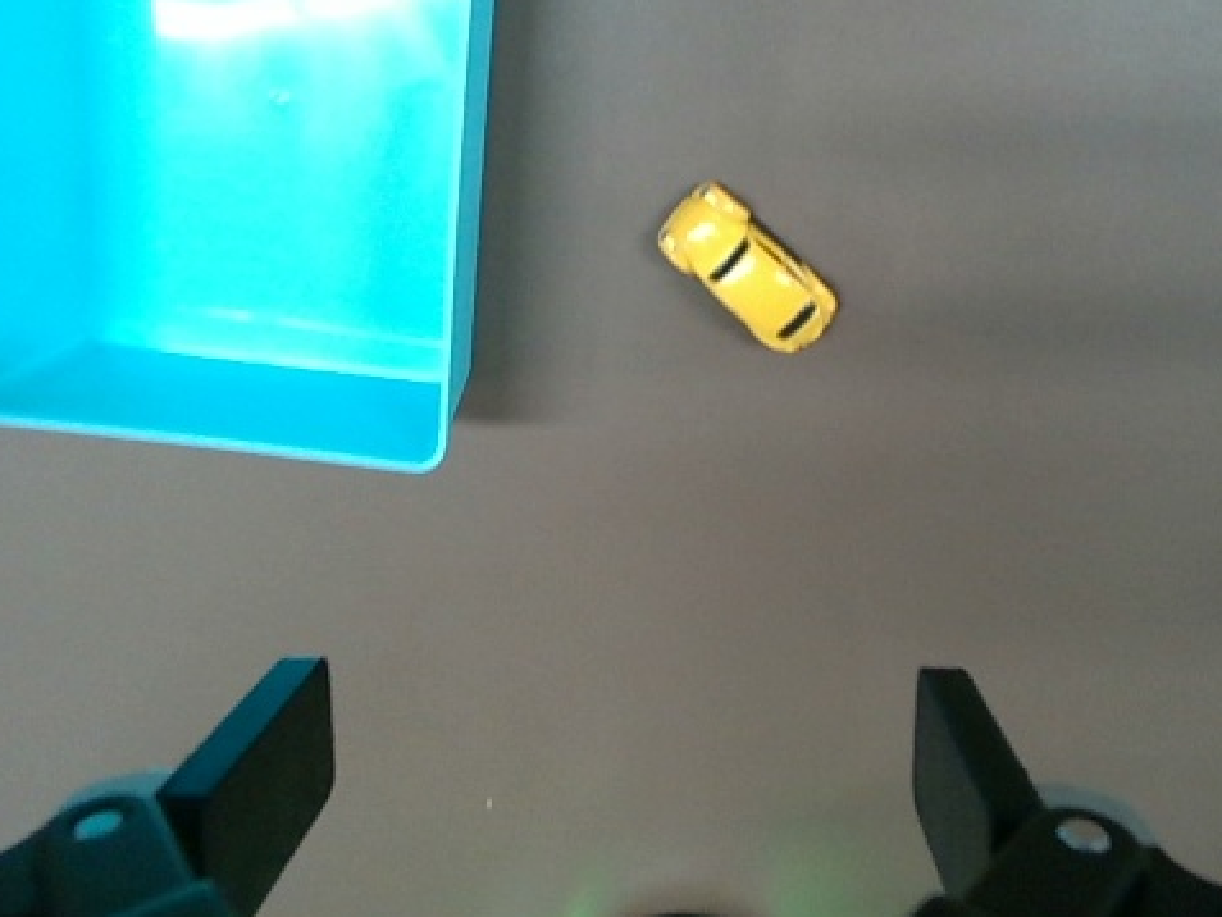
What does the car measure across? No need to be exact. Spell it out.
forty-five millimetres
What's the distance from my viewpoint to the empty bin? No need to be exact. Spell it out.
five hundred four millimetres
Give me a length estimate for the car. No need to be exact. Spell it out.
one hundred six millimetres
